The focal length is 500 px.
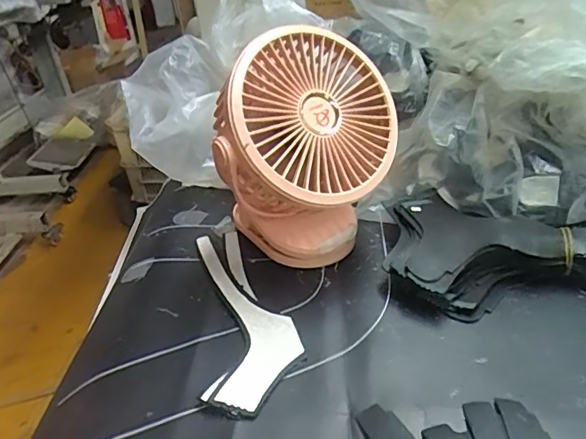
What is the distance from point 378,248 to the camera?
405 mm

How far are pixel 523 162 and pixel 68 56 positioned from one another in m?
2.315

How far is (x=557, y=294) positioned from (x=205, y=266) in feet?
0.858

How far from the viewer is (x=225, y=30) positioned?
1.609 ft

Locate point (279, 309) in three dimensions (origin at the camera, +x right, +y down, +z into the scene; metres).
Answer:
(-0.009, 0.062, 0.345)

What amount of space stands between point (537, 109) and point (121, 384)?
0.365 meters

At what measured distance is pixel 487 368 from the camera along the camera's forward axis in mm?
296

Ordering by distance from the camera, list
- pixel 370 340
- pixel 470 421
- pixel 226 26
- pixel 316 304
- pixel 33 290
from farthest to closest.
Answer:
pixel 33 290, pixel 226 26, pixel 316 304, pixel 370 340, pixel 470 421

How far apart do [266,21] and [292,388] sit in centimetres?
33.5

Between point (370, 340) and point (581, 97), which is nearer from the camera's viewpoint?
point (370, 340)

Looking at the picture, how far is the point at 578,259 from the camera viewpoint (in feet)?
1.112

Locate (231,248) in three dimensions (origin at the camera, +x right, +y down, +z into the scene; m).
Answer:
(-0.052, 0.024, 0.415)

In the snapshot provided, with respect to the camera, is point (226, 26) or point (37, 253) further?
point (37, 253)

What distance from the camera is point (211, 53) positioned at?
19.75 inches

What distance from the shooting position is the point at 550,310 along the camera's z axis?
1.103 feet

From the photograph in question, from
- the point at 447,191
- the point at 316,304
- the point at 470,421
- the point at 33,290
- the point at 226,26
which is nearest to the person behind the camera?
the point at 470,421

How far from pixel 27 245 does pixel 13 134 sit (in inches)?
29.50

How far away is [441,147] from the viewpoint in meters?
0.399

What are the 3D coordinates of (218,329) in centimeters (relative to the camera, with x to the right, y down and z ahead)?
(-5.1, 7.5, 33.9)

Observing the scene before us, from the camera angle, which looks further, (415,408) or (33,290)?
(33,290)

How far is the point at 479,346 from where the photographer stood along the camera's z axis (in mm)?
312

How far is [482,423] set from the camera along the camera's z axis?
0.259 metres

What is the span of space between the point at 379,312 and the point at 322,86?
6.36 inches
